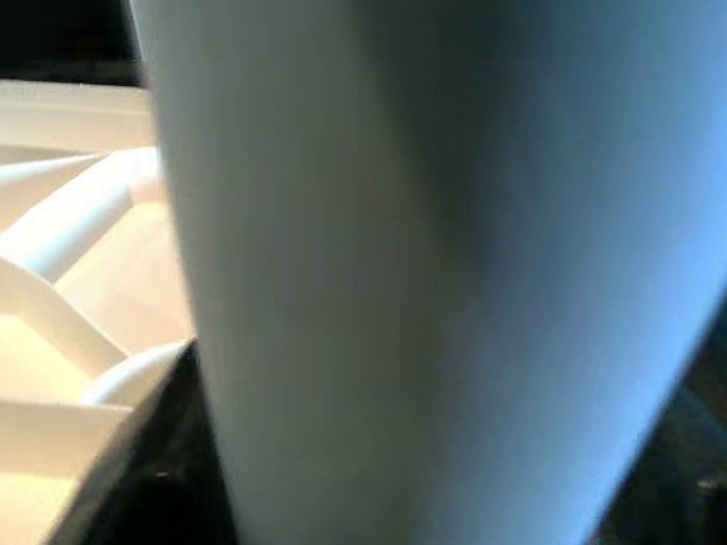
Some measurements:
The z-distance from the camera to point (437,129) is 4 cm.
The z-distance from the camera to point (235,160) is 5 cm.
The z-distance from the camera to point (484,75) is 4 cm.
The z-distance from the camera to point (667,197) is 5 cm.
